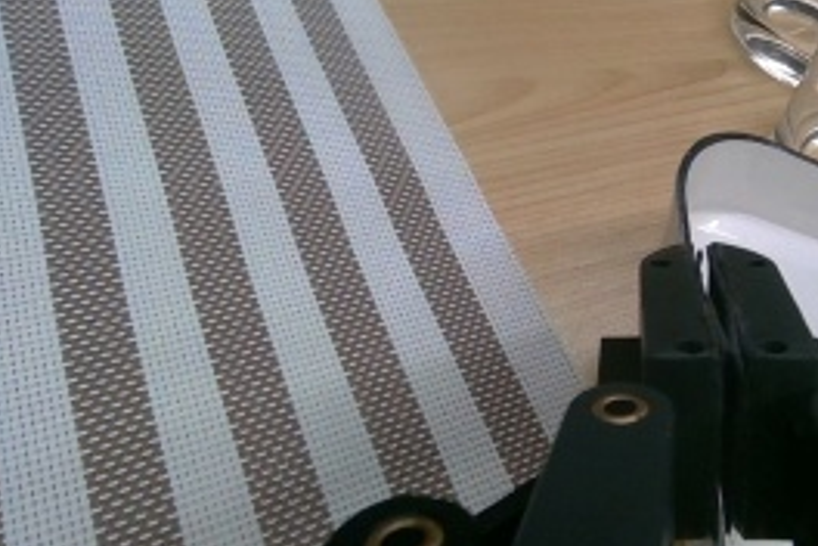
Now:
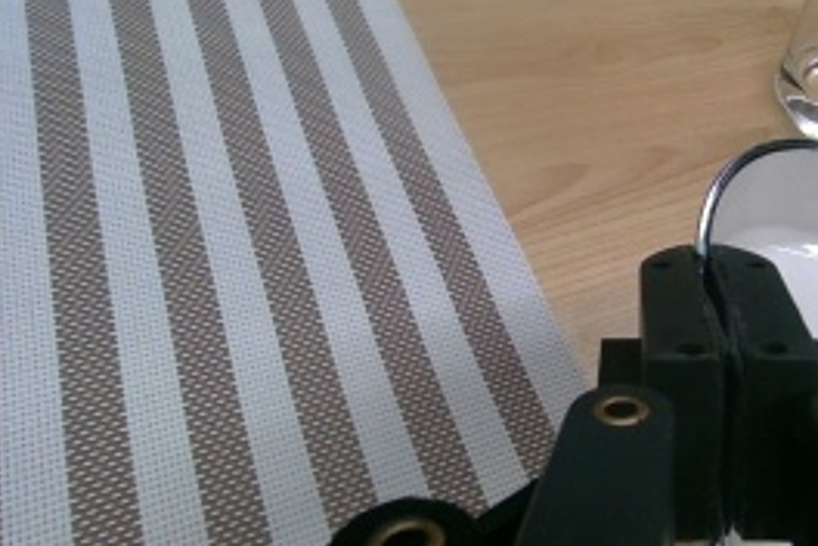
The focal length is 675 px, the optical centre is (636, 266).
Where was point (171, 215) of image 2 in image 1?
[44, 97]
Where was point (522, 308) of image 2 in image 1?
[465, 219]
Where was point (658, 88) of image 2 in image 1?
[612, 14]
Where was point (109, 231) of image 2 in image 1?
out of view
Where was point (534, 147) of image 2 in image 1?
[479, 59]
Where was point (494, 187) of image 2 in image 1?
[434, 96]
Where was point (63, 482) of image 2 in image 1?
out of view
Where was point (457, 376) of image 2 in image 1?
[390, 286]
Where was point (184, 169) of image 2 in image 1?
[61, 48]
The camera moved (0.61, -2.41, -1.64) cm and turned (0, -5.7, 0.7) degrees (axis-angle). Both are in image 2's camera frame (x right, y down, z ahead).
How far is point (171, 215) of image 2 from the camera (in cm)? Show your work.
In image 1: (44, 97)
Lens distortion: small
Without the rotation = (44, 97) rotated by (0, 5.7, -0.7) degrees = (152, 116)
Parallax in y = 116 - 215 = -99 px
Pixels from centre = 116 - 266 = -150 px
Depth = (focal length * move down - pixels from centre * move ahead) / parallax = (675 * (-2.41) - (-150) * (-1.64)) / (-99) = (-1626.75 - 246) / (-99) = -1872.75 / (-99) = 18.9 cm
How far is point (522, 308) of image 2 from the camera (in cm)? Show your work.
In image 1: (465, 219)
Lens distortion: small
Without the rotation = (465, 219) rotated by (0, 5.7, -0.7) degrees = (534, 222)
Parallax in y = 222 - 308 = -86 px
Pixels from centre = 222 - 266 = -44 px
Depth = (focal length * move down - pixels from centre * move ahead) / parallax = (675 * (-2.41) - (-44) * (-1.64)) / (-86) = (-1626.75 - 72.16) / (-86) = -1698.91 / (-86) = 19.8 cm
